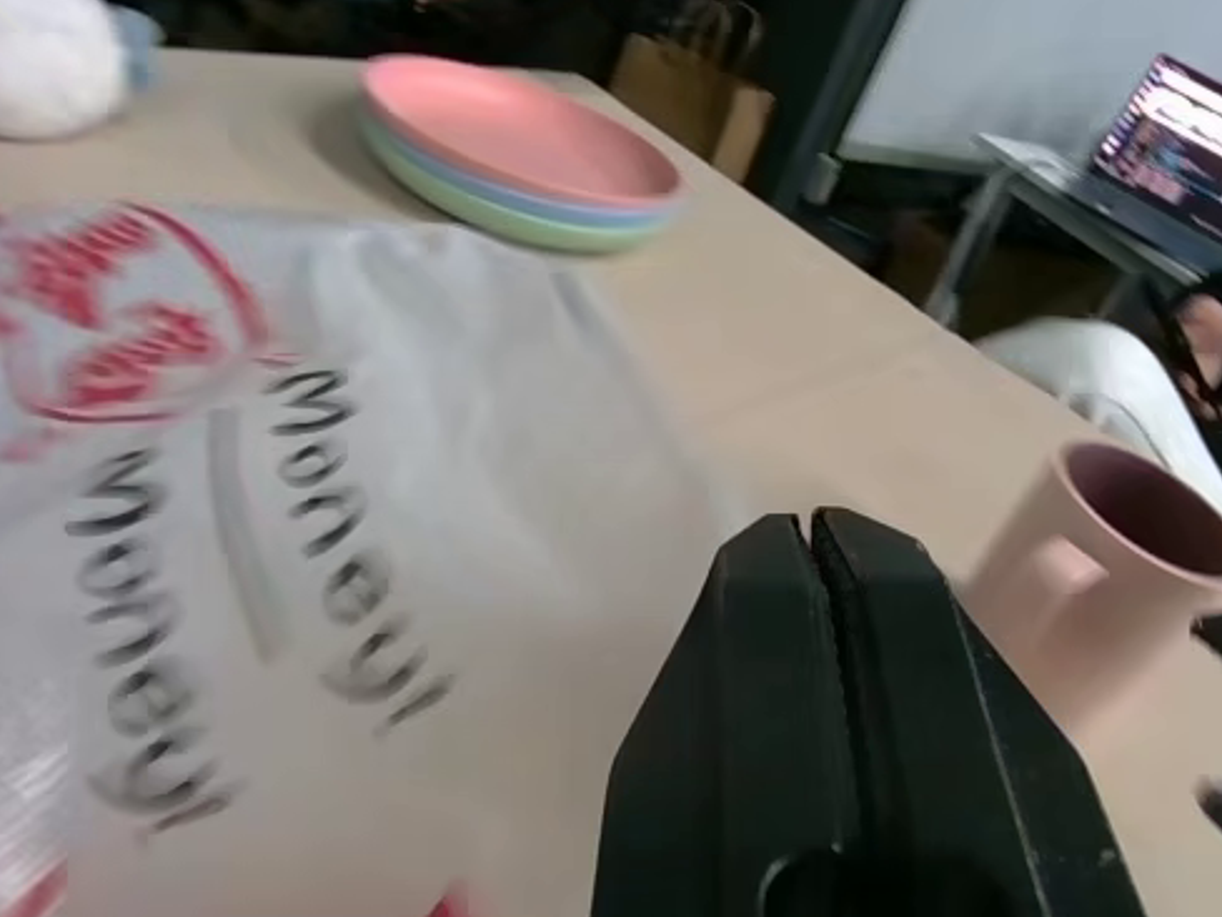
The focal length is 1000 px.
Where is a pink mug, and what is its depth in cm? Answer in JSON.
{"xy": [1100, 572], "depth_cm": 31.9}
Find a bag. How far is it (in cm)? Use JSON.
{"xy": [727, 116], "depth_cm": 115.2}
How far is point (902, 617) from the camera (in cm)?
7.2
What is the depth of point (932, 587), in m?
0.077
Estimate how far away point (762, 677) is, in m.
0.067
